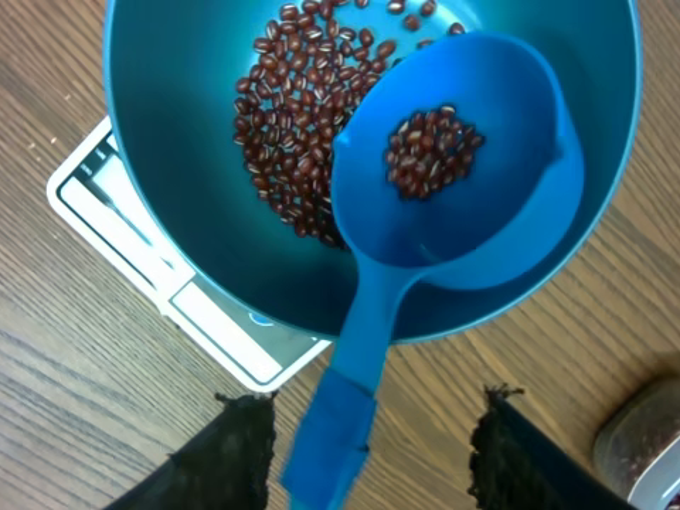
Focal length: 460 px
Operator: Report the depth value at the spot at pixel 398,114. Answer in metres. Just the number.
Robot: 0.186
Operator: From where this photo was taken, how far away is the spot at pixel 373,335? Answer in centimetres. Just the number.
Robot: 12.9
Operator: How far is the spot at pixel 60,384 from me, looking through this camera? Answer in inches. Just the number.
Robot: 10.4
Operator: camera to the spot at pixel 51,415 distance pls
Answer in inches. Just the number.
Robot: 10.5
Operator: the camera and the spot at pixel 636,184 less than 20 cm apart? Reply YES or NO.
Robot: NO.
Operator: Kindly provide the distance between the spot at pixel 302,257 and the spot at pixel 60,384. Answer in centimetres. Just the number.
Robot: 16.6
